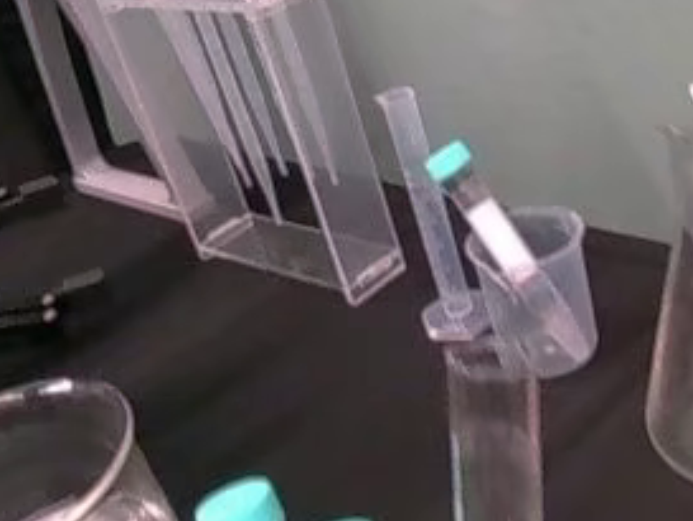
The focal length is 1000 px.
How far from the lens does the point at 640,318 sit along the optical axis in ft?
1.64

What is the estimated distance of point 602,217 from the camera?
985mm

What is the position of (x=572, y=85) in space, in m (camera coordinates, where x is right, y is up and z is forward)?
(0.212, 0.165, 0.922)

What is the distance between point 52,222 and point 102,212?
43 mm

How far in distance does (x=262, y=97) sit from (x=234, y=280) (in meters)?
0.13

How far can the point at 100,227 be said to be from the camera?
816 millimetres

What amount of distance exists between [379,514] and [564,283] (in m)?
0.14

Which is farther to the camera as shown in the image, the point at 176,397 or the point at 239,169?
the point at 239,169

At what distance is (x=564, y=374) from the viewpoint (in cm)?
48.2

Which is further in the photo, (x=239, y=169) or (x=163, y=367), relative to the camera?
(x=239, y=169)

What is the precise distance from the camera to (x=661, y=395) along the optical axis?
1.301 ft

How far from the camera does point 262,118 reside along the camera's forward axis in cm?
62.1

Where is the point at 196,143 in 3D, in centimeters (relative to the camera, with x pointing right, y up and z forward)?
(-9.9, 7.9, 69.5)

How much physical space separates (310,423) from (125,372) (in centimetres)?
14.9

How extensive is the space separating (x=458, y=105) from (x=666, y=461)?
712 mm

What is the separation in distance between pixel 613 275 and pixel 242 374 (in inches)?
8.41

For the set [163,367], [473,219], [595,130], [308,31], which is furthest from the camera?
[595,130]

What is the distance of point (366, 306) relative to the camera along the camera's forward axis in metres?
0.59

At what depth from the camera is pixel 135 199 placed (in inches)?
32.42

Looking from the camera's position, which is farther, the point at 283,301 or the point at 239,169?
the point at 239,169

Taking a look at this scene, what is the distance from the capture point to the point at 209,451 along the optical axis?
52.0 cm

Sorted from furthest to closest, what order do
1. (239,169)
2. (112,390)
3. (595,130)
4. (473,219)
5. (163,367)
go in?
(595,130) → (239,169) → (163,367) → (473,219) → (112,390)

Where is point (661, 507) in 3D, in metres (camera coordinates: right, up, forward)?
(0.127, -0.100, 0.391)
